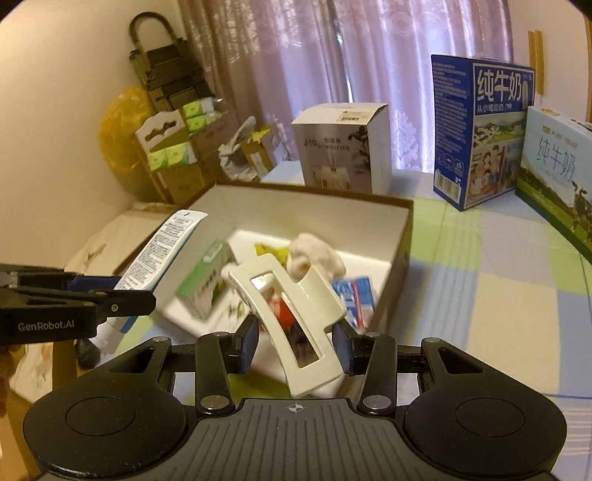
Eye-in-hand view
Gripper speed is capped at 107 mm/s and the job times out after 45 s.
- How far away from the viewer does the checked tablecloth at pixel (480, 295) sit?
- 29.8 cm
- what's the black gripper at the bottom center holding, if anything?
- a cream plastic piece with cutouts
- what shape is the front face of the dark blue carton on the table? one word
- Rectangular
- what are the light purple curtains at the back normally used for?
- They are used to cover a window for privacy and to block light.
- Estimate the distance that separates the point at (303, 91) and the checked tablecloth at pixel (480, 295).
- 135.2 cm
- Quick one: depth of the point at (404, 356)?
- 7.6 cm
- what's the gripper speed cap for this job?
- The gripper speed is capped at 107 mm/s.
